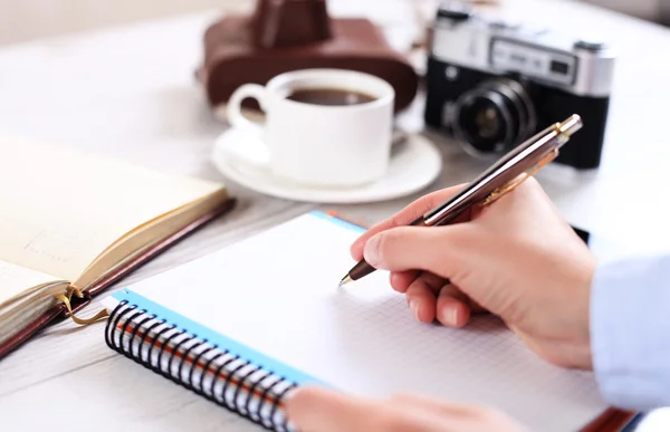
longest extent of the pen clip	1.8 in
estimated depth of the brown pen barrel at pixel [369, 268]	27.7 in
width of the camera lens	2.0 in
